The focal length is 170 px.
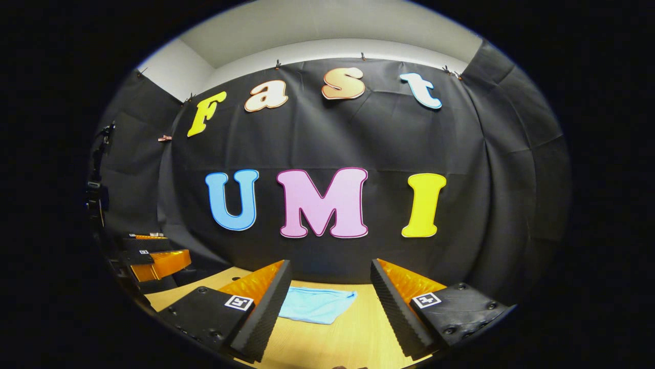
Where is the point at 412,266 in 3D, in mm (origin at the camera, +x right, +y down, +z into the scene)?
(384, 405, 605)

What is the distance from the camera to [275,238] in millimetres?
671

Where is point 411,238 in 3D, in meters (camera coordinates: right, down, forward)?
(0.347, 0.236, 0.599)

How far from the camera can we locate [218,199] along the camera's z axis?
0.67m

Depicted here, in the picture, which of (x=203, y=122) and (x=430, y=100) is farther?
(x=203, y=122)

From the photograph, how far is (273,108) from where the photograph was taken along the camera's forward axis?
650mm

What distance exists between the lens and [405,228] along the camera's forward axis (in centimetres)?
60.1

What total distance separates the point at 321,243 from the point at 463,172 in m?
0.72

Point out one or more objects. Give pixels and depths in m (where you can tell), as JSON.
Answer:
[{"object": "folded shirt", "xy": [317, 303], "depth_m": 0.495}, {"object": "table", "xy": [353, 338]}]

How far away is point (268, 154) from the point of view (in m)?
0.65

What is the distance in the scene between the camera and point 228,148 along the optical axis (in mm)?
664

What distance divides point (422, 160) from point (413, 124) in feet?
0.58

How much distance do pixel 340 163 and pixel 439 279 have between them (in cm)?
82.1

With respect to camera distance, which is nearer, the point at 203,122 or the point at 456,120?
the point at 456,120

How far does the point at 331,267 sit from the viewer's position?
66.1 centimetres

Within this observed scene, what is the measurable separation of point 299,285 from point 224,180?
676mm

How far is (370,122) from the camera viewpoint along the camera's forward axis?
1.978ft

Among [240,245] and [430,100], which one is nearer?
[430,100]
